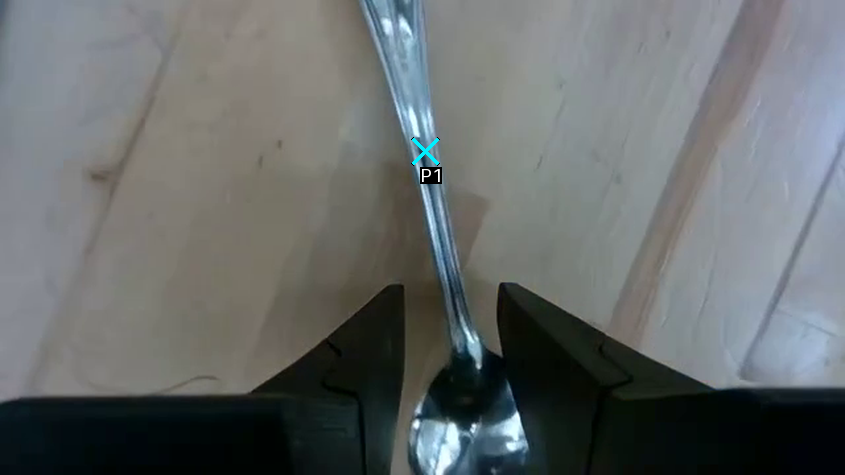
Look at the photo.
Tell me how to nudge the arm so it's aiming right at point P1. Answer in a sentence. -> Lining up the fingers on point P1 means moving them 0.9 centimetres to the left and 3.7 centimetres up.
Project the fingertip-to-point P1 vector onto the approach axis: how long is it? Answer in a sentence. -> In the pointing direction, the distance still to close between the jaws and point P1 is 1.5 centimetres.
